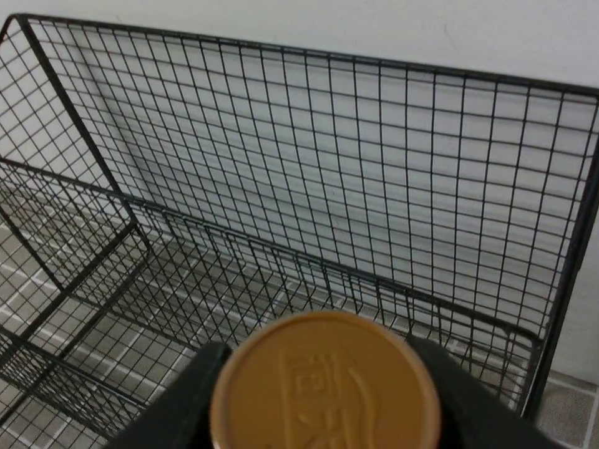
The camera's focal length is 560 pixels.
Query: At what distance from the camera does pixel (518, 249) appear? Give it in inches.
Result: around 13.0 in
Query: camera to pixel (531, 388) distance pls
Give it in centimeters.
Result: around 20.5 cm
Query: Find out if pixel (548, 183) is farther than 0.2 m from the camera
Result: yes
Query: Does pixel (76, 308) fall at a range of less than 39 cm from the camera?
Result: no
